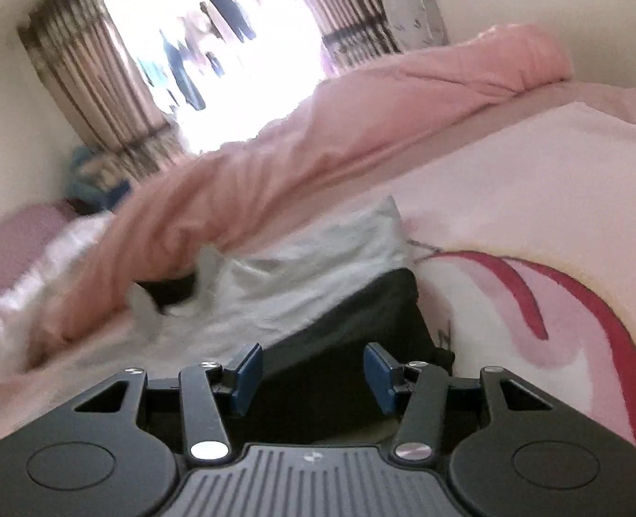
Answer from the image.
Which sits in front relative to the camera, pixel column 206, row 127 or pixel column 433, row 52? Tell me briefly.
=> Pixel column 433, row 52, I think.
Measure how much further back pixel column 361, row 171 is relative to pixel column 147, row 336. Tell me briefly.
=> 16.6 centimetres.
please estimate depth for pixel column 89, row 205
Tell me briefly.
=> Maybe 207.2 centimetres.
